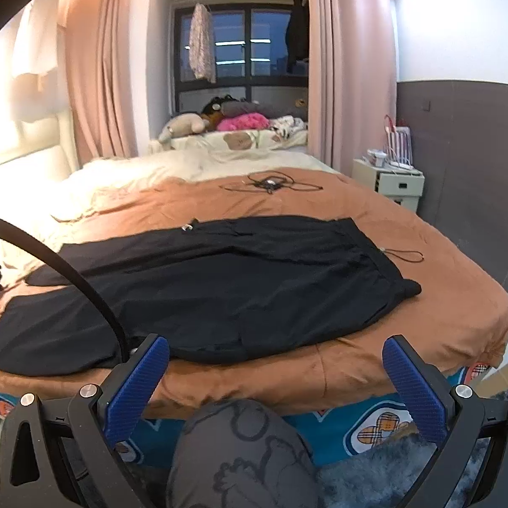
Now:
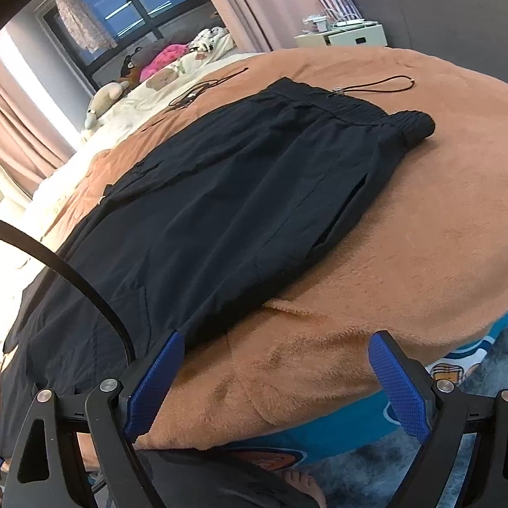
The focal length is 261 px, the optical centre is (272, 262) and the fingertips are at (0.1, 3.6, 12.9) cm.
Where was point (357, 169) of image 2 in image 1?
[382, 300]
